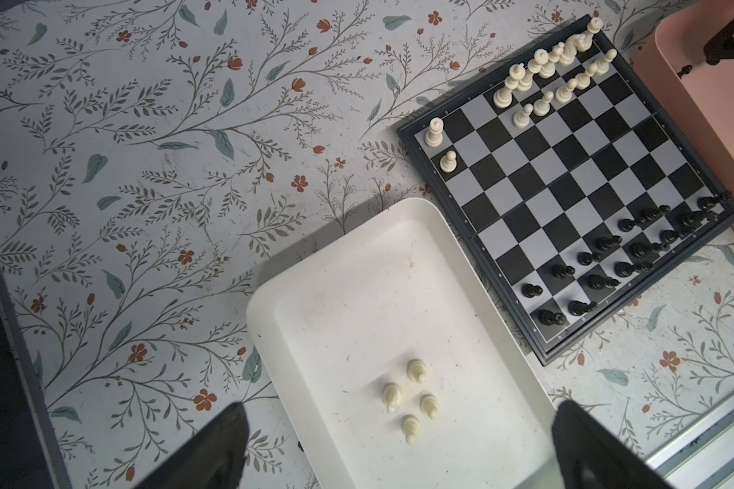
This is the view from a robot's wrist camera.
Operator: A puck slides from the black pawn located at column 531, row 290 horizontally toward the right border of the image. Will it go over the image's central vertical line?
Robot: no
Operator: I want a half-size crop that excludes the black pawn. Which half do I discard, left or right?
Robot: right
